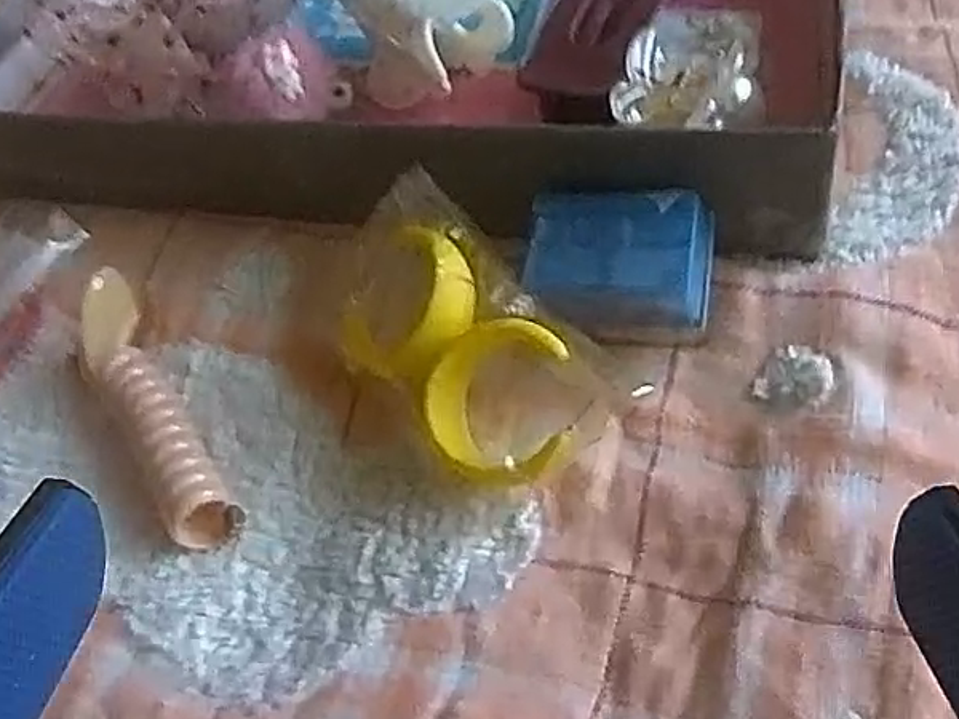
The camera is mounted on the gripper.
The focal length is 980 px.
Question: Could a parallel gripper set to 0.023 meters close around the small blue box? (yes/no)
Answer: no

